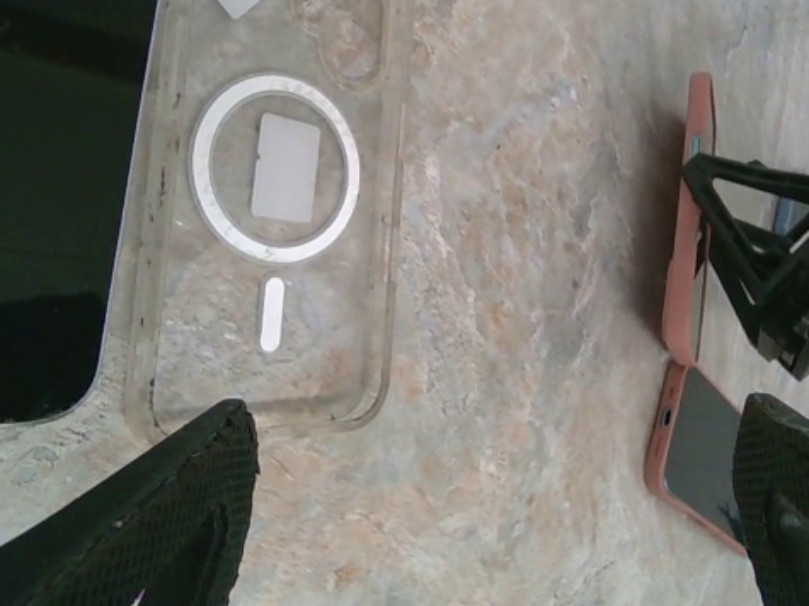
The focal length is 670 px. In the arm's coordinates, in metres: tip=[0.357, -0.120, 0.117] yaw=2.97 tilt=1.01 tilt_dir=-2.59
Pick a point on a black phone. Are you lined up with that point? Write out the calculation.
Black phone: at (38, 99)
Where the gripper would land, going straight down: (162, 371)
Offset right in the image ~ -0.033 m
Offset up in the image ~ 0.061 m
Image right, in the arm's axes = (cos(yaw), sin(yaw)) = (cos(2.97), sin(2.97)) = (-0.985, 0.171)
Image up, in the arm's axes = (-sin(yaw), cos(yaw)) = (-0.171, -0.985)
Move = offset right * image right + offset up * image up = -0.033 * (-0.985, 0.171) + 0.061 * (-0.171, -0.985) = (0.022, -0.066) m
Target = tip + move = (0.357, -0.120) + (0.022, -0.066) = (0.379, -0.186) m
Distance to move = sqrt(0.022**2 + (-0.066)**2) = 0.070 m
Lined up (within 0.02 m)? 0.070 >= 0.02, so no
